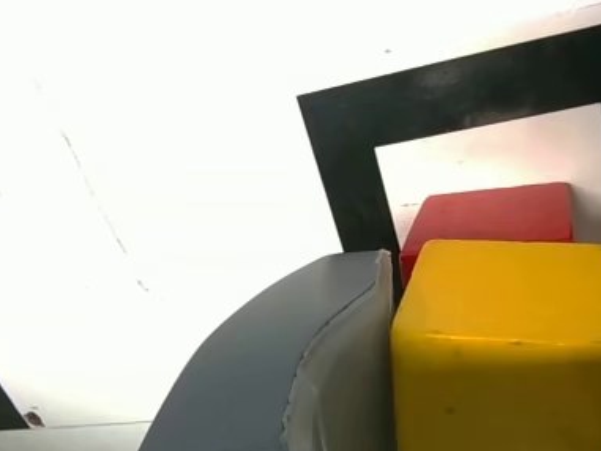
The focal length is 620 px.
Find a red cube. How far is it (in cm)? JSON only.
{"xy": [530, 212], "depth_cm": 15.4}
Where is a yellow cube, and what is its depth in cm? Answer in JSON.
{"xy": [508, 330], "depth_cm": 10.5}
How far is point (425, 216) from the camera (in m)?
0.17
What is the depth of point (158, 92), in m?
0.18
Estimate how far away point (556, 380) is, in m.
0.10
